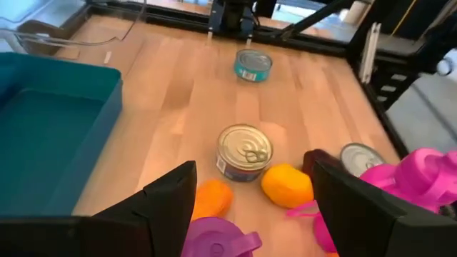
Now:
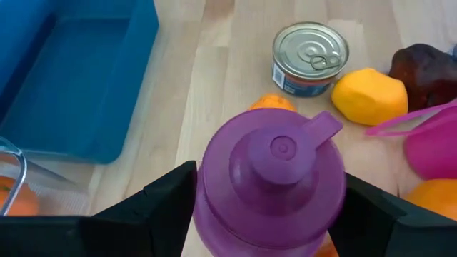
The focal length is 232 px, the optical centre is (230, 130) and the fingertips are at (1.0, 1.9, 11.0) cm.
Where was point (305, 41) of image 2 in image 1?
[242, 138]
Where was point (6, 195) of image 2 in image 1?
out of view
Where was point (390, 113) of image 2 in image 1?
[302, 199]
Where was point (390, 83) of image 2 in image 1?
[301, 177]
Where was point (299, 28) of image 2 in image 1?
[238, 128]
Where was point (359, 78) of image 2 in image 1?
[280, 171]
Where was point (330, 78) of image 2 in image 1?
[260, 169]
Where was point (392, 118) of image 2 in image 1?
[303, 204]
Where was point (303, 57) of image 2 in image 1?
[240, 151]
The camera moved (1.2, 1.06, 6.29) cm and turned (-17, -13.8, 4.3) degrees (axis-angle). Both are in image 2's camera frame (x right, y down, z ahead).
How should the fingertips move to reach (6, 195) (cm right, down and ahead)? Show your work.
Same point in image 1: out of view, so can't triangulate
Estimated depth ≈ 20.2 cm
Right of the camera ≈ -19.7 cm
Down from the camera ≈ 5.7 cm
From the fingertips = (right, down, depth) − fingertips = (-19.7, 5.7, 20.2) − (1.0, 1.9, 11.0) = (-20.7, 3.8, 9.2) cm
Between the fingers? no
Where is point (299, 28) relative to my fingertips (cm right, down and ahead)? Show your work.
Same point in image 1: (238, 128)
Lens distortion: small, but there's too little parallax to triangulate reliably
Estimated depth ≈ 28.4 cm
Right of the camera ≈ 8.5 cm
Down from the camera ≈ -12.7 cm
From the fingertips = (right, down, depth) − fingertips = (8.5, -12.7, 28.4) − (1.0, 1.9, 11.0) = (7.5, -14.6, 17.4) cm
Between the fingers? no
